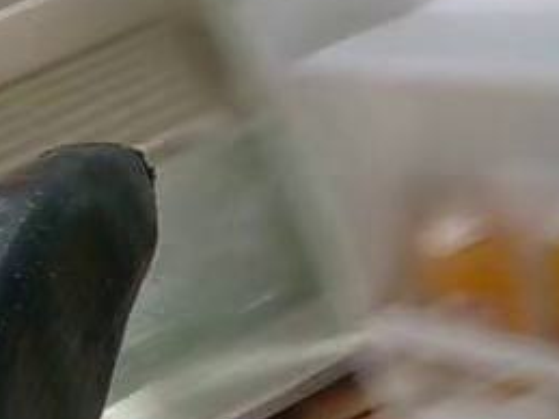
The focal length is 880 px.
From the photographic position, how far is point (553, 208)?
1.887 ft

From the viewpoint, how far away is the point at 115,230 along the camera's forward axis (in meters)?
0.092

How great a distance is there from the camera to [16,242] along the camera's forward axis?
75mm

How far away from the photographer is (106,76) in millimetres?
863

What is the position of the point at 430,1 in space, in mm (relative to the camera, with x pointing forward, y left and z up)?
(528, -92, 128)

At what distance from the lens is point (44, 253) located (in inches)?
3.02

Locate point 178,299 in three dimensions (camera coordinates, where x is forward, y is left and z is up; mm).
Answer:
(882, 97, -85)

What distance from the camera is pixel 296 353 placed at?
857 mm

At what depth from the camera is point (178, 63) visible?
84.0 centimetres

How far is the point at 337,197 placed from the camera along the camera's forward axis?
66.9 cm

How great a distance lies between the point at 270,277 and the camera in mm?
897

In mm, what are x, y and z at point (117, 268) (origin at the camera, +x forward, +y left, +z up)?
(93, 16, -6)
